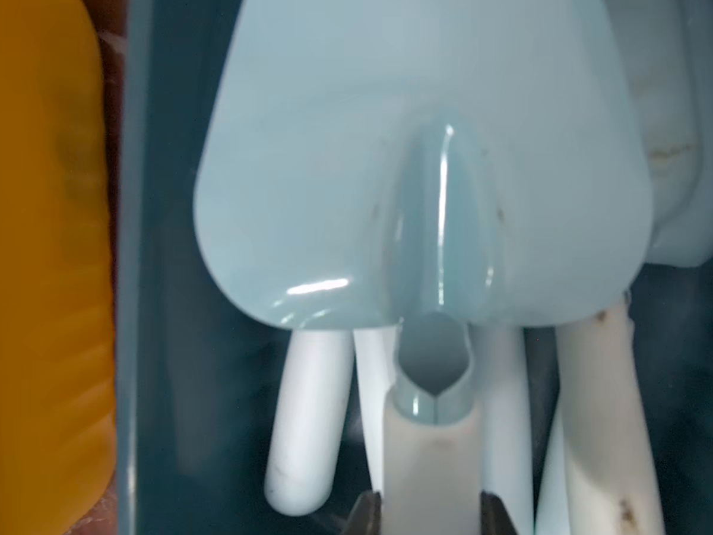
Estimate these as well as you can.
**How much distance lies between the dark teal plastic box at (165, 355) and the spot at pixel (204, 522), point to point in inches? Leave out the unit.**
2.4

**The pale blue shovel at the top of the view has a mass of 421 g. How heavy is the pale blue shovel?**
421 g

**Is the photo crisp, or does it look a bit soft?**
It looks rather soft and slightly blurry, with bright glints on the shiny surfaces.

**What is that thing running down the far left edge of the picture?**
It's a smooth yellow-orange object with slightly ridged edges, only partly in view.

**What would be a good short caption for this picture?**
Gripper with a pale blue shovel over a bin

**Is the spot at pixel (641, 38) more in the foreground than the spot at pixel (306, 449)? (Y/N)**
Y.

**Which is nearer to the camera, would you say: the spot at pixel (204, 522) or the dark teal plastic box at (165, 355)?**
dark teal plastic box at (165, 355)

